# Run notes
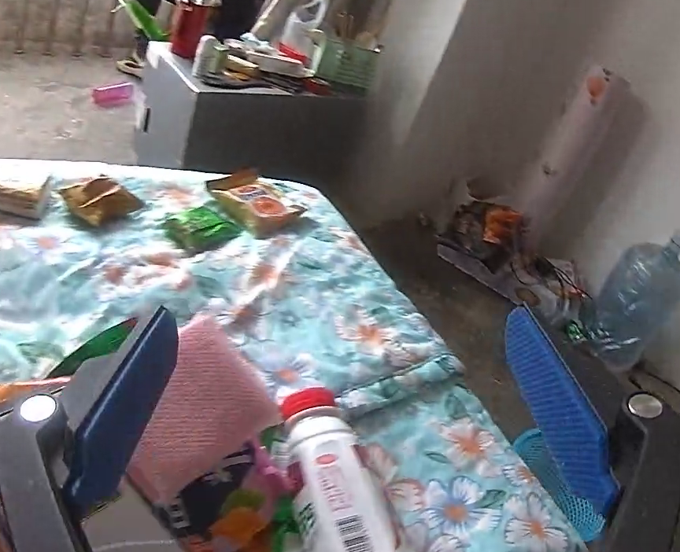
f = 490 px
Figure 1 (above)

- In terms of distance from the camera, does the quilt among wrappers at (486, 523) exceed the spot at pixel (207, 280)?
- No.
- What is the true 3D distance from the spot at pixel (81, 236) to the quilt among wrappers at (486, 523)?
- 44.8cm.
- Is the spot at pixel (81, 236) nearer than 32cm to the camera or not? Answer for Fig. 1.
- No.
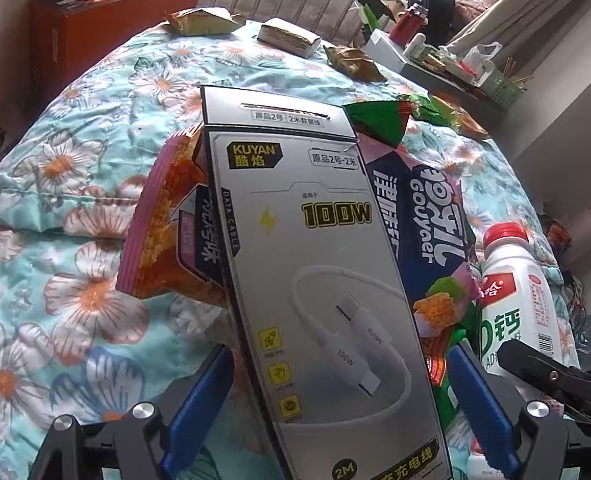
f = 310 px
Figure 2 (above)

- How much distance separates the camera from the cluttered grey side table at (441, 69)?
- 98.4cm.
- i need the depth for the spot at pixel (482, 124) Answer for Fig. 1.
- 166.8cm.
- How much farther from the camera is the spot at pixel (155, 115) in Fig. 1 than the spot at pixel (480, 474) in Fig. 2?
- 110.4cm.
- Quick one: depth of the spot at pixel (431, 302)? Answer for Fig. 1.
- 143.8cm.
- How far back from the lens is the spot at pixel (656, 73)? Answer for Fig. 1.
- 132.6cm.
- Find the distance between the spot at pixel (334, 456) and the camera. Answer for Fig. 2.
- 9.9cm.
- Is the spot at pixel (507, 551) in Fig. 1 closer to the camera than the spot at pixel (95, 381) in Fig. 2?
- No.
